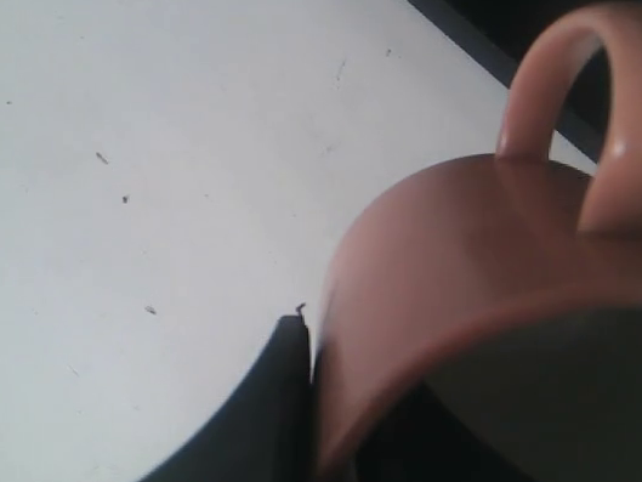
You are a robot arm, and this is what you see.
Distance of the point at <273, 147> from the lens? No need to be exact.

The distance between the lens and the point at <273, 147> is 286 millimeters.

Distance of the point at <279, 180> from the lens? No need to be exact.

The depth at the point at <279, 180> is 284 millimeters.

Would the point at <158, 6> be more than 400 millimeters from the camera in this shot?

no

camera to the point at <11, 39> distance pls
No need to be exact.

In camera coordinates, the point at <11, 39> has a depth of 288 millimeters.

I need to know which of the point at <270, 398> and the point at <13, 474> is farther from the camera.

As for the point at <270, 398> and the point at <13, 474>, the farther away is the point at <13, 474>.

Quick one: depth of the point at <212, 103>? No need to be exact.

Seen from the camera, the point at <212, 103> lies at a depth of 288 millimeters.

